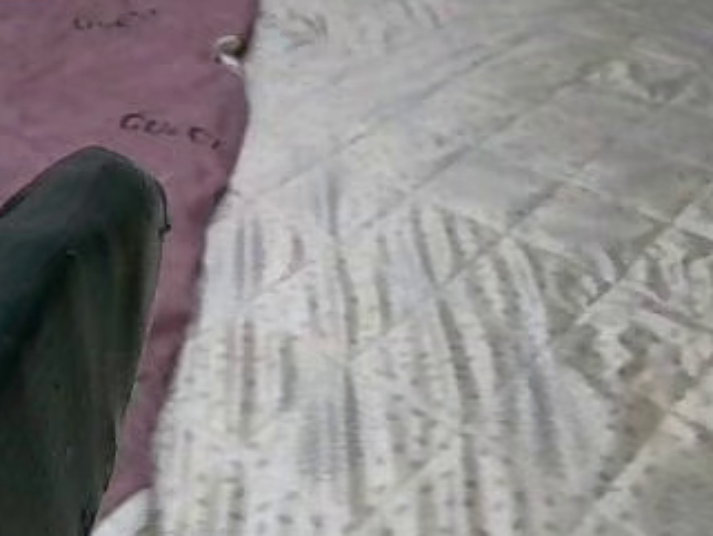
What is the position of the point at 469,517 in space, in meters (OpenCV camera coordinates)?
(0.067, 0.145, 0.549)

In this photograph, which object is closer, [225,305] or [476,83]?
[225,305]

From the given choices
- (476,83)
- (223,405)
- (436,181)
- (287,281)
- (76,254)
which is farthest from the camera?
(476,83)

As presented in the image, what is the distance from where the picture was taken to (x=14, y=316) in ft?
0.220

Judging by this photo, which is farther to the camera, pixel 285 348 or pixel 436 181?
pixel 436 181

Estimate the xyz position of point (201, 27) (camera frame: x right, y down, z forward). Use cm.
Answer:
(-16.9, -26.1, 96.6)

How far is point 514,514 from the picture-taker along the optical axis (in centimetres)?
55.0

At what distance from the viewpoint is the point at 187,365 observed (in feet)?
2.098

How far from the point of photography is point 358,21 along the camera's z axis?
3.430 ft

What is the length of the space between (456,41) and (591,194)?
0.308 metres

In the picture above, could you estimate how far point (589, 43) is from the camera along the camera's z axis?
0.995 meters

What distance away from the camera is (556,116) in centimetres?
87.7

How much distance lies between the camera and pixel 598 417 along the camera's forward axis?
1.972 ft

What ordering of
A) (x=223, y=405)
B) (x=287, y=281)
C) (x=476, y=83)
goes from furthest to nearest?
(x=476, y=83)
(x=287, y=281)
(x=223, y=405)

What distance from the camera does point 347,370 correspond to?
0.635 metres

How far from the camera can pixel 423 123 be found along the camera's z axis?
874mm

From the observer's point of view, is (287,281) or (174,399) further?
(287,281)

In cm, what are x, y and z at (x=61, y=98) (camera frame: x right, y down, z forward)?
(-28.4, -16.3, 86.7)

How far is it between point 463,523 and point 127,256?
48.6 centimetres

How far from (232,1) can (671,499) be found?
733mm

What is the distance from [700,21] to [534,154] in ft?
1.223

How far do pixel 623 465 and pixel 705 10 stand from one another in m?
0.704

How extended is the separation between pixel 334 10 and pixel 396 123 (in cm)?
26.5
